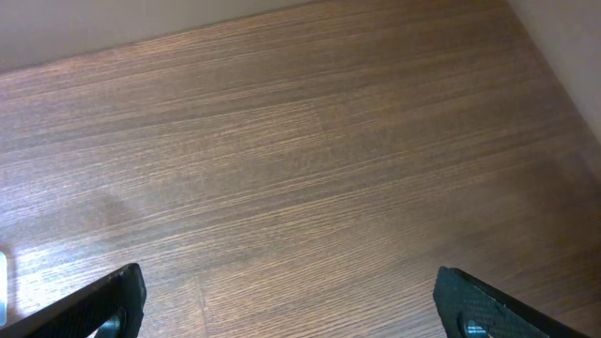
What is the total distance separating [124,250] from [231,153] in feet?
0.468

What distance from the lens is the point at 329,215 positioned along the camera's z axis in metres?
0.321

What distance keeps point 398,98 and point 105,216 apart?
0.351m

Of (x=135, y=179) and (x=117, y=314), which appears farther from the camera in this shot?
(x=135, y=179)

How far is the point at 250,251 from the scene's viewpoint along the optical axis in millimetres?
305

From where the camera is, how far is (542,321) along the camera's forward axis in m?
0.061

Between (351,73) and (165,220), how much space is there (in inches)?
10.70

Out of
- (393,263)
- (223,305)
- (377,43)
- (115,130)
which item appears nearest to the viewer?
(223,305)

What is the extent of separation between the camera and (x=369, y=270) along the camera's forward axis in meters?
0.306

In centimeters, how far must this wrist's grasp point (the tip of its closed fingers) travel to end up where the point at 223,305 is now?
22.7

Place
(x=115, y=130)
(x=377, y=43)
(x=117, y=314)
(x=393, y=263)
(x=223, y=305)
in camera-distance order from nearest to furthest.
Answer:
(x=117, y=314) → (x=223, y=305) → (x=393, y=263) → (x=115, y=130) → (x=377, y=43)

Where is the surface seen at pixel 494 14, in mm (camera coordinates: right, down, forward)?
(275, -214, 422)

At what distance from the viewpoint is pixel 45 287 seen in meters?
0.284

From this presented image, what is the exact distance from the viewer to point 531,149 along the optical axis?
359mm

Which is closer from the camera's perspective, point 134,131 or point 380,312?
point 380,312

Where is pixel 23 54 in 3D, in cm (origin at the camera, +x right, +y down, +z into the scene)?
(-30.9, -12.7, 33.9)

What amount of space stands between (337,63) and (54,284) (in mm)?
380

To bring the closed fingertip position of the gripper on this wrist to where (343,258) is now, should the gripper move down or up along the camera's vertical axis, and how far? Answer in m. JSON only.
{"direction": "down", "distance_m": 0.057}

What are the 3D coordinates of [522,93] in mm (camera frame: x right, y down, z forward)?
(286, -95, 383)

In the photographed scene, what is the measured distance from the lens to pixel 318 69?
37.6 centimetres

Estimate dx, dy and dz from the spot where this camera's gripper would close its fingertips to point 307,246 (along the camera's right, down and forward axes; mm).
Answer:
(10, 45, 215)

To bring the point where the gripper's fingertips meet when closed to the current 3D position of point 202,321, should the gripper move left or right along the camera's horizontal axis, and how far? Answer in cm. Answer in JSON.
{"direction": "left", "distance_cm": 8.9}

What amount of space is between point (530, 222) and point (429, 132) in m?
0.145

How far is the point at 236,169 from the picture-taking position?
33.0 cm

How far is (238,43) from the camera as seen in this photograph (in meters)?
0.380

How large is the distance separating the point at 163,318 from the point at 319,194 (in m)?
0.191

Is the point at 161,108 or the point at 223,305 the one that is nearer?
the point at 223,305
